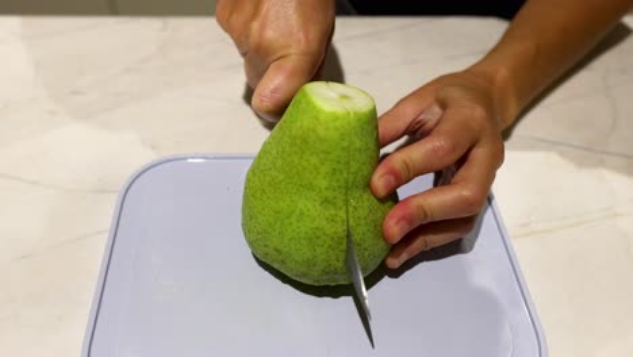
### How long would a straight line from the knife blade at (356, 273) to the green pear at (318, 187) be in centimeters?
~5.8 cm

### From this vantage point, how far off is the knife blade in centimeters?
~59.7 cm

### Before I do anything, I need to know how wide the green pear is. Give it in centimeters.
~9.0 cm

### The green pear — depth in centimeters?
~58.7 cm

